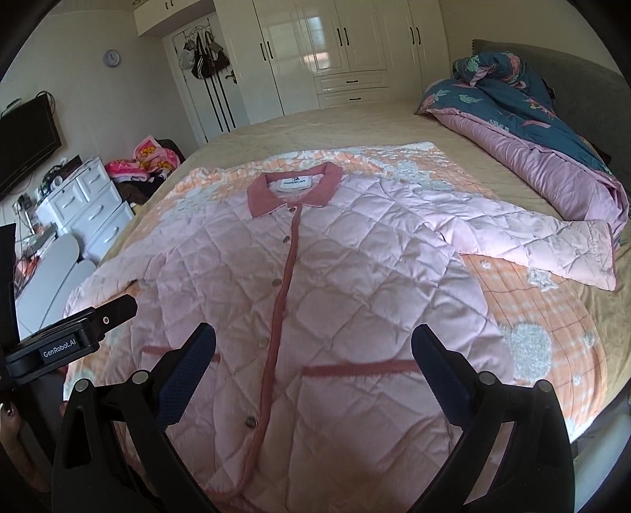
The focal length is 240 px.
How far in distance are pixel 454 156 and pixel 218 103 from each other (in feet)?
10.369

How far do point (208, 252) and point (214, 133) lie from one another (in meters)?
3.292

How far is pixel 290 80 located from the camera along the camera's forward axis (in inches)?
80.71

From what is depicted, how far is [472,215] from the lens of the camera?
34.4 centimetres

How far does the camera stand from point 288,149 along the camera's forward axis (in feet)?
2.895

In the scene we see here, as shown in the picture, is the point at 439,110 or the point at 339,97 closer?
the point at 439,110

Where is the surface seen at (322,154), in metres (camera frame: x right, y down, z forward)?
(0.028, -0.336, 0.722)

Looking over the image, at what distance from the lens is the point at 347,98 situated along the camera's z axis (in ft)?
7.198

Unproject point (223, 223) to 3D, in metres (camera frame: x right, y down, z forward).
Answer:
(-0.199, -0.079, 0.505)

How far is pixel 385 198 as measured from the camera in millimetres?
441

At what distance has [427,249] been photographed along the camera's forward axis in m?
0.321

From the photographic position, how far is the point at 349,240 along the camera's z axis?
38.8 centimetres

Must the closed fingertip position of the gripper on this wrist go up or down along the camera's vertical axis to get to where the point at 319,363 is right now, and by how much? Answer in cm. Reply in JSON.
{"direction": "down", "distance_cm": 7.6}

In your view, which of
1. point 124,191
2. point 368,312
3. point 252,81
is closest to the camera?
point 368,312

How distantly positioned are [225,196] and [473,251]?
2.099ft

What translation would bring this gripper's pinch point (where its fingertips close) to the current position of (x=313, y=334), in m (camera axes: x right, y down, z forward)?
(-0.002, 0.052, 0.144)

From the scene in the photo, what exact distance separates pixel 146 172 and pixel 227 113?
1.787 metres

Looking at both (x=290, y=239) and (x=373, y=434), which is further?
(x=290, y=239)

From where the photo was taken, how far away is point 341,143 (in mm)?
834

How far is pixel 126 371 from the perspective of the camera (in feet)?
0.838

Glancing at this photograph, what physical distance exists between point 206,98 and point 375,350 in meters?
3.580

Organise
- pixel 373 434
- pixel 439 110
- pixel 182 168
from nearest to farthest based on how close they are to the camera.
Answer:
pixel 373 434 < pixel 439 110 < pixel 182 168

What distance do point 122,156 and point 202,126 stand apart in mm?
1573

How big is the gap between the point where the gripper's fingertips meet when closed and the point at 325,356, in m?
0.140

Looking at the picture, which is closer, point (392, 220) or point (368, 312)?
point (368, 312)

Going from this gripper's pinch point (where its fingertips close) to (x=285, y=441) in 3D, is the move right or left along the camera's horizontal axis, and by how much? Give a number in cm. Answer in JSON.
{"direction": "left", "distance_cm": 2.9}

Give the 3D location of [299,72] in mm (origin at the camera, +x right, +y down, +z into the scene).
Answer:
(-157, -1966, 1982)
